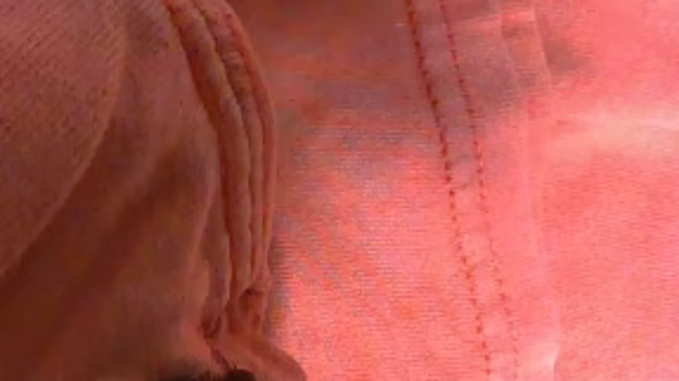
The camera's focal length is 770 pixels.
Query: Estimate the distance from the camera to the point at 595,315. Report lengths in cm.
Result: 15.7 centimetres
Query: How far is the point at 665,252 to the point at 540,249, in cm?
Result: 2.6 centimetres
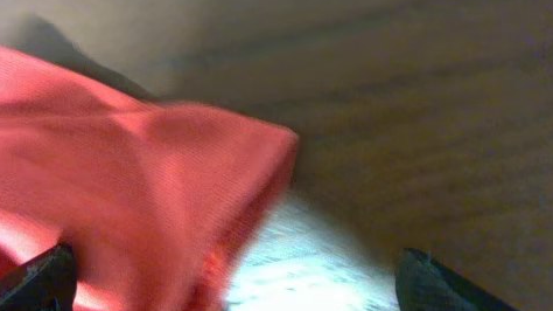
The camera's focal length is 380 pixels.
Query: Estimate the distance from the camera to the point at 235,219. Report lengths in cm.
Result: 9.8 centimetres
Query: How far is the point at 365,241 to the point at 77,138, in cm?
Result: 8.6 centimetres
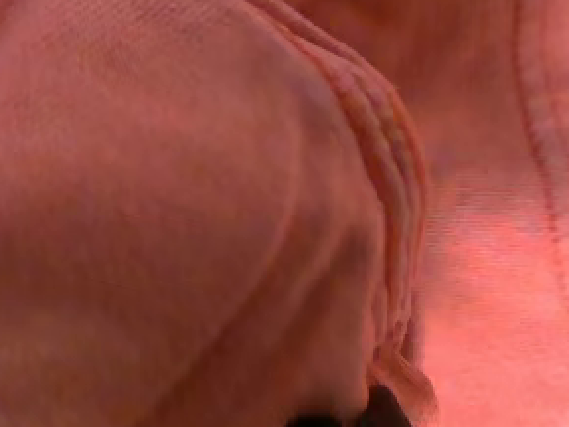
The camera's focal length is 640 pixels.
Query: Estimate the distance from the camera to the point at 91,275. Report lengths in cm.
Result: 10.0 centimetres
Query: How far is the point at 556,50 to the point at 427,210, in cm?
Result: 4.0 centimetres
